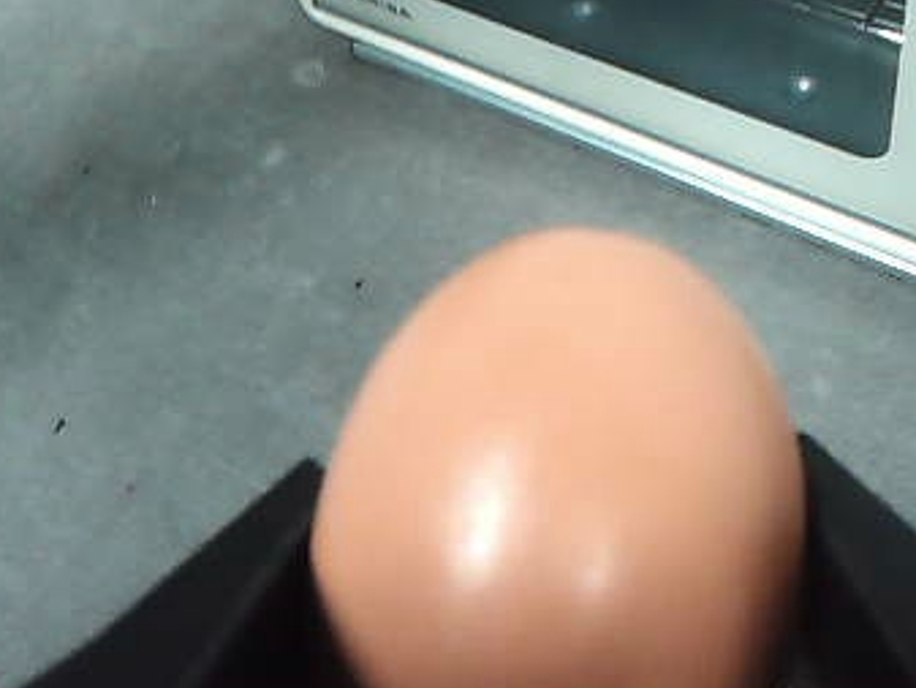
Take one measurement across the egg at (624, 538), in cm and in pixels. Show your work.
Actual size ~ 3.9 cm
Opposite edges: (313, 538), (803, 538)
Size in pixels = 803 - 313 = 490 px
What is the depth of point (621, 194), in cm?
49.1
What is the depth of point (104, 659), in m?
0.082
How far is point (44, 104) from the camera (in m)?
0.564
